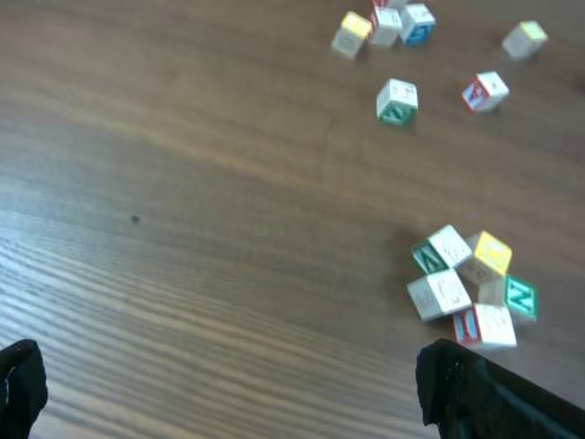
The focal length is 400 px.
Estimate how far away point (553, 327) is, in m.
0.350
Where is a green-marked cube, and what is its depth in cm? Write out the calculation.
Location: (439, 254)
Edges: (420, 266), (462, 239)
Size in pixels = √((462 - 420)² + (266 - 239)²) = 50 px
Real size ≈ 4.1 cm
Depth = focal length · real size / size in pixels = 400 · 4.1 / 50 = 32.8 cm
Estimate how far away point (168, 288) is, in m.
0.300
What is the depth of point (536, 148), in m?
0.450
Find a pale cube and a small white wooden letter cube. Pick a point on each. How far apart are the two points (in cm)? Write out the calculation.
Pale cube: pixel (525, 40), depth ≈ 50.4 cm
Small white wooden letter cube: pixel (439, 294), depth ≈ 30.7 cm
Offset in the image plane ≈ 36.0 cm
Depth offset = 50.4 - 30.7 = 19.7 cm
Total distance = √(offset in the image plane² + depth offset²) = √(36.0² + 19.7²) = 41.0 cm
